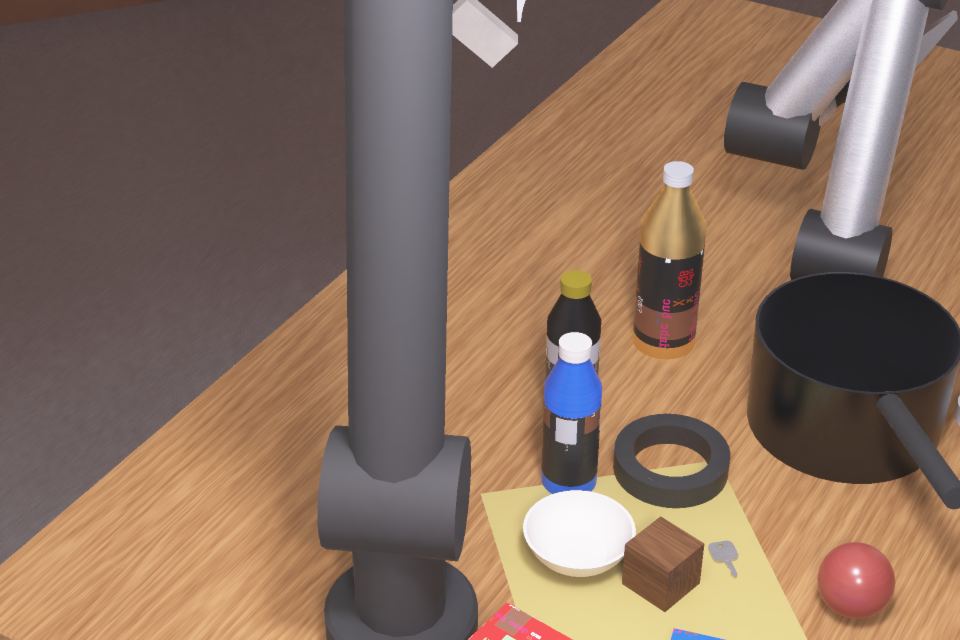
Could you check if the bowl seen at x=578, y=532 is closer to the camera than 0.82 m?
Nope.

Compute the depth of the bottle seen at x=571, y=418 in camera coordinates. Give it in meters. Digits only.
1.47

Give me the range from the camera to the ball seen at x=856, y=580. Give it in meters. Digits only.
1.37

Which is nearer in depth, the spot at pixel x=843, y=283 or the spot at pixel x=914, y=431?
spot at pixel x=914, y=431

